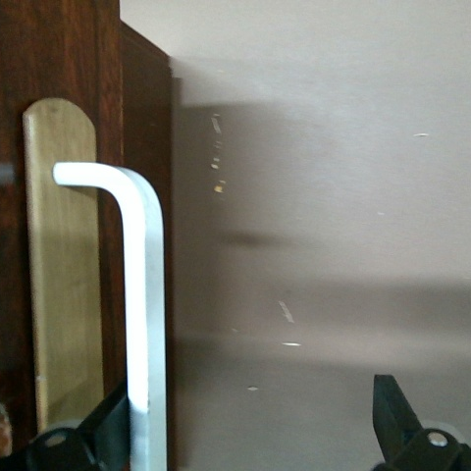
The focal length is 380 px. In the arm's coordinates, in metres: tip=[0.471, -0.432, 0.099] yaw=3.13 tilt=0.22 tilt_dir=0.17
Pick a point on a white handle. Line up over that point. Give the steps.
White handle: at (133, 193)
Where the gripper would land: (304, 308)
Offset right in the picture ≈ -0.027 m
Offset up in the picture ≈ 0.083 m
Picture right, in the arm's axes = (cos(yaw), sin(yaw)) = (cos(3.13), sin(3.13)) = (-1.000, 0.012)
Picture up, in the arm's axes = (-sin(yaw), cos(yaw)) = (-0.012, -1.000)
Move = offset right × picture right + offset up × picture up = -0.027 × (-1.000, 0.012) + 0.083 × (-0.012, -1.000) = (0.026, -0.083) m
Target = tip + move = (0.471, -0.432) + (0.026, -0.083) = (0.497, -0.515) m
Distance to move = √(0.026² + (-0.083)²) = 0.087 m
Lined up to begin with (within 0.02 m)? 0.087 ≥ 0.02, so no
